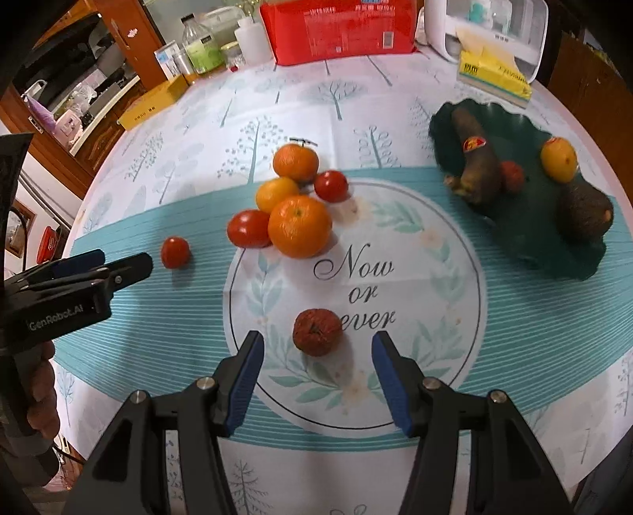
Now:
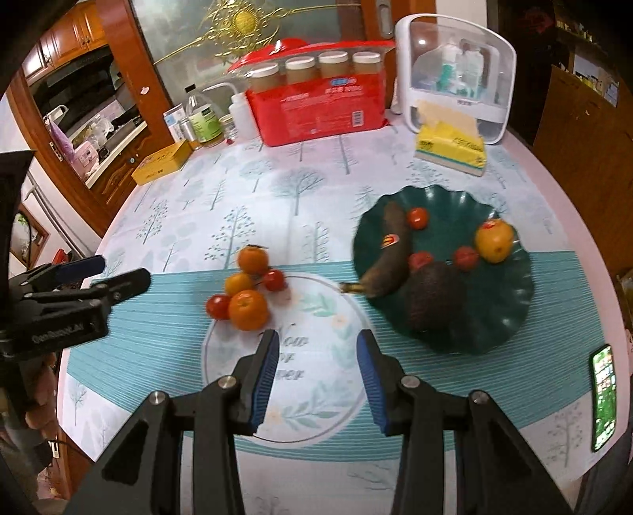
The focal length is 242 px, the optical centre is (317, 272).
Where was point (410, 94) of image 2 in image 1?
[446, 21]
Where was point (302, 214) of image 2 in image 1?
[347, 119]
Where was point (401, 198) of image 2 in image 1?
[465, 108]
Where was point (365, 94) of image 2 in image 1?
[397, 16]
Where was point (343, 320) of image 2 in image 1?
[435, 237]
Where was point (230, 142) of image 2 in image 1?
[234, 69]
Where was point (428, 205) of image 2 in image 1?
[489, 121]
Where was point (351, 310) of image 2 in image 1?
[443, 224]
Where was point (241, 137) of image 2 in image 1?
[248, 63]
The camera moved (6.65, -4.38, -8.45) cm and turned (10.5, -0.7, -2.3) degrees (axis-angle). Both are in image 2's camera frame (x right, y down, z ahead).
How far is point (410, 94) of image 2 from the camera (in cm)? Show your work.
Match in image 1: (446, 21)
Lens distortion: too large to triangulate
Depth ≈ 35.4 cm
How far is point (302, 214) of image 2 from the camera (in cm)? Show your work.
Match in image 1: (347, 119)
Lens distortion: too large to triangulate
Depth ≈ 35.0 cm
